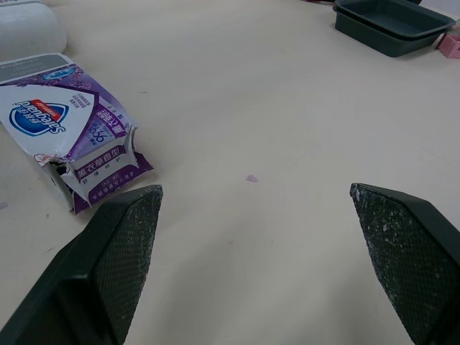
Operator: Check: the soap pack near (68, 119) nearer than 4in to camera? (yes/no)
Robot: No.
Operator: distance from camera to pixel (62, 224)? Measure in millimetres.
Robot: Its depth is about 154mm.
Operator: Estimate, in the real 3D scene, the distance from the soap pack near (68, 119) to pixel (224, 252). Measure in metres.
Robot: Looks like 0.115m.
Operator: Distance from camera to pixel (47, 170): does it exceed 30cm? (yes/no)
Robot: No.
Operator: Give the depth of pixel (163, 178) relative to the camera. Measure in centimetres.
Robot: Around 17.8cm.
